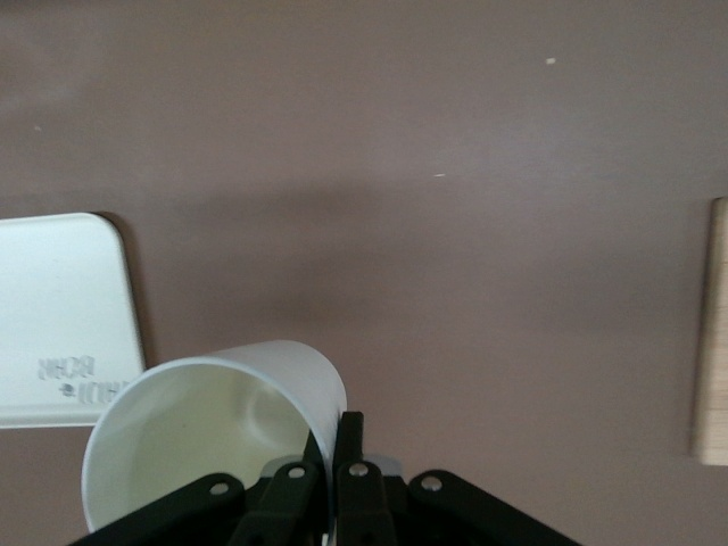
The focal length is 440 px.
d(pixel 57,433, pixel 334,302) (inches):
13.7
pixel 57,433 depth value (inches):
18.8
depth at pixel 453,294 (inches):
15.9
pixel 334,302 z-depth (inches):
16.4
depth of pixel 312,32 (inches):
14.7
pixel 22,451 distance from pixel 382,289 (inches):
17.6
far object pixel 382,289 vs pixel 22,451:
pixel 22,451
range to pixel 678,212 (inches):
14.5
